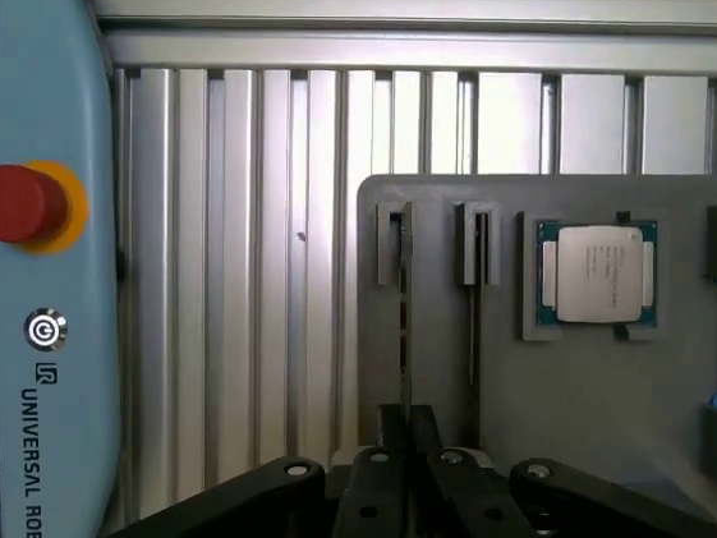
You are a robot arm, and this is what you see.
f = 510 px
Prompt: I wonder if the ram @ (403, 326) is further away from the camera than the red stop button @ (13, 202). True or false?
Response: true

